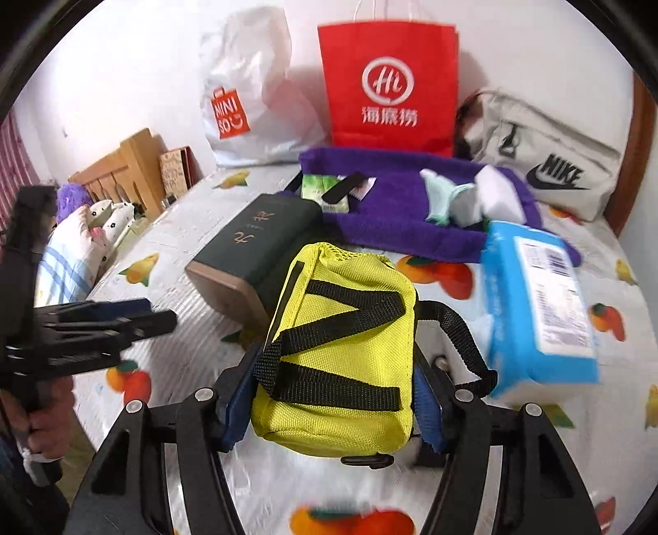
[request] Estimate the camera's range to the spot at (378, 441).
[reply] 8 centimetres.
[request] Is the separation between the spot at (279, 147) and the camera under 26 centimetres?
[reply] No.
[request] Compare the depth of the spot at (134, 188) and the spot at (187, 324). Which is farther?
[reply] The spot at (134, 188).
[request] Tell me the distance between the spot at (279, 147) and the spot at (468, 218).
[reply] 35 centimetres.
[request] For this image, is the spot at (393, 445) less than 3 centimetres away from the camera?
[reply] No.
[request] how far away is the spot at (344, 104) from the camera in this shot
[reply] 37 centimetres.
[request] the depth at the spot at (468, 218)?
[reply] 25 centimetres.
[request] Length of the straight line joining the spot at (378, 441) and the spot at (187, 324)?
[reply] 22 centimetres.
